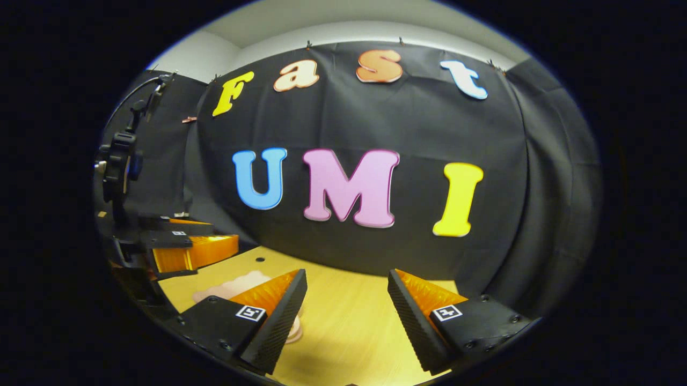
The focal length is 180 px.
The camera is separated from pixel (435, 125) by 0.485 meters.
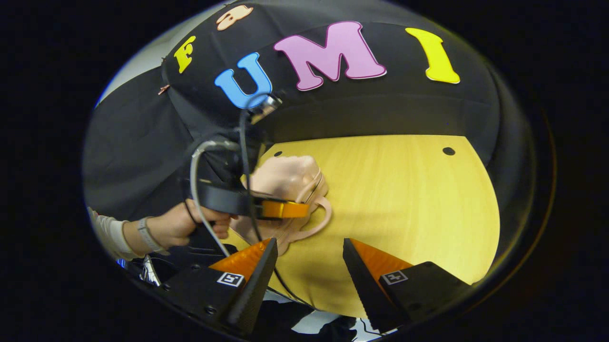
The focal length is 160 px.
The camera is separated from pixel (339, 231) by 0.367 meters.
